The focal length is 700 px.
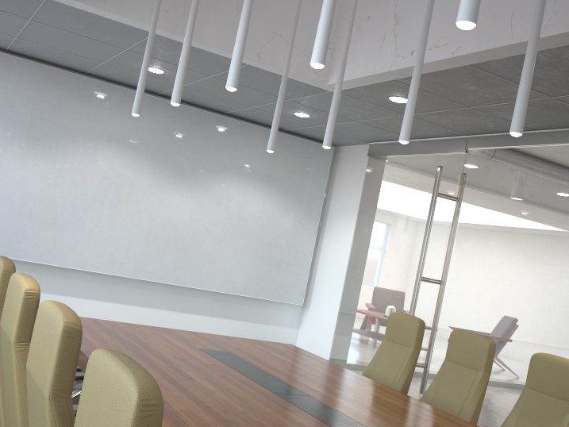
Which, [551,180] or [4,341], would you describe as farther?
[551,180]

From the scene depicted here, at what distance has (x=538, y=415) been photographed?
467 cm

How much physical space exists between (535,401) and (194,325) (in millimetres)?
6157

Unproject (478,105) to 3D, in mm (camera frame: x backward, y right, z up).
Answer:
(-6978, 1886, 1055)

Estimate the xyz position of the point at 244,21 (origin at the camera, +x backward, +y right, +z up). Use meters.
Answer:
(-4.25, -0.24, 1.15)

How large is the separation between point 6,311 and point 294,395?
6.02 feet

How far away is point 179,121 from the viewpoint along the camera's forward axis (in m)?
9.66

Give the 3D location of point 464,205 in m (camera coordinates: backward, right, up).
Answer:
(-8.30, 2.10, 0.09)

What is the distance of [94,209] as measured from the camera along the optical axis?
914cm

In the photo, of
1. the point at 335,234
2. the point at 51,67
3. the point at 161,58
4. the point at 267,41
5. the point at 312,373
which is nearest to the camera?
the point at 312,373

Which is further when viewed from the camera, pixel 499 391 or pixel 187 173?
pixel 187 173

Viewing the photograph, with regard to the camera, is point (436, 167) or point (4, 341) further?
point (436, 167)

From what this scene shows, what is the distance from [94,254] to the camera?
9.17 metres

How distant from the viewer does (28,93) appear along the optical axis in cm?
869

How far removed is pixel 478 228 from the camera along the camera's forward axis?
803 cm

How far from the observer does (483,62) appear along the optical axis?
564 cm

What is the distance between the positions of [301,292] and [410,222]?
7.78 feet

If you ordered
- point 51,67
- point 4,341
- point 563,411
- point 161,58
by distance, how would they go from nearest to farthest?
point 4,341 → point 563,411 → point 161,58 → point 51,67

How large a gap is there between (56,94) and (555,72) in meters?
5.98

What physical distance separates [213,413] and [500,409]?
187 inches

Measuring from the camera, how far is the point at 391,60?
250 inches

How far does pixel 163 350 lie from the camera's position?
15.9 feet

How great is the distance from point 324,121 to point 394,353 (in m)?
4.03
